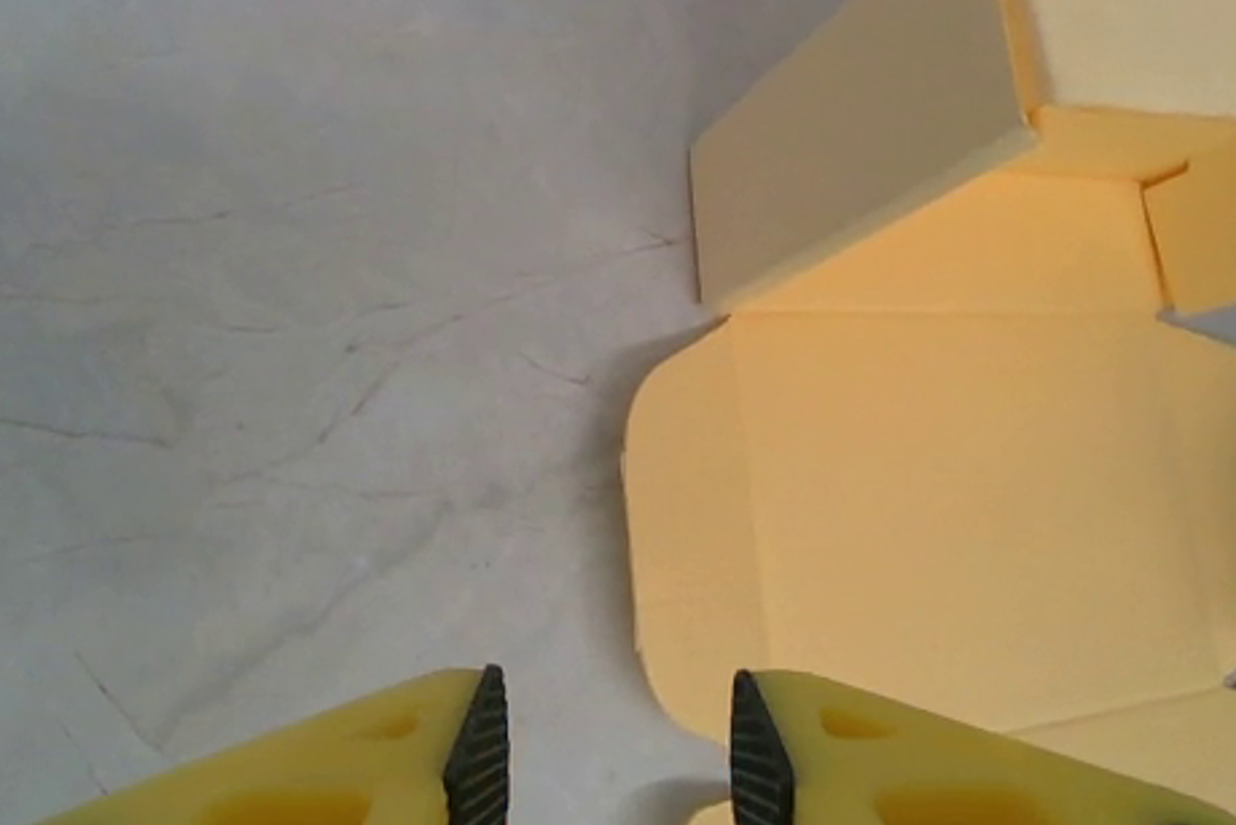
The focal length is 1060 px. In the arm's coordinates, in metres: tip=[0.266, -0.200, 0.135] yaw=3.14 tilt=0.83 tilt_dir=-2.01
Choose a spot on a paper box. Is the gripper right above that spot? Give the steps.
Paper box: at (944, 482)
Where the gripper would land: (353, 678)
Error right in the image ≈ 0.138 m
Error up in the image ≈ 0.041 m
Image right, in the arm's axes = (cos(yaw), sin(yaw)) = (cos(3.14), sin(3.14)) = (-1.000, 0.002)
Image up, in the arm's axes = (-sin(yaw), cos(yaw)) = (-0.002, -1.000)
Move = error right × image right + error up × image up = 0.138 × (-1.000, 0.002) + 0.041 × (-0.002, -1.000) = (-0.138, -0.041) m
Target = tip + move = (0.266, -0.200) + (-0.138, -0.041) = (0.128, -0.241) m
Length of the move = √((-0.138)² + (-0.041)²) = 0.144 m
Lined up (within 0.02 m)? 0.144 ≥ 0.02, so no
